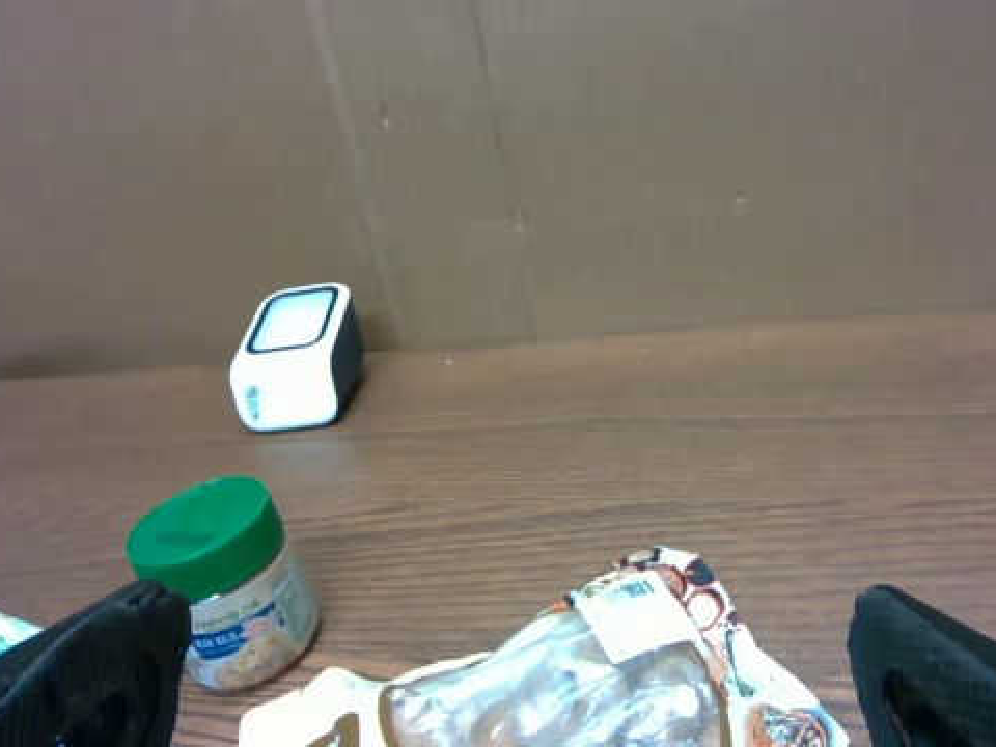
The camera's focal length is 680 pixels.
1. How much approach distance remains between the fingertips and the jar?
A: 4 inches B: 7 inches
B
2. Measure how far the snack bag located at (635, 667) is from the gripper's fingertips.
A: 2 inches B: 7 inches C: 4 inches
B
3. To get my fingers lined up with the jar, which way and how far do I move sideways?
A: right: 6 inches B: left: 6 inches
B
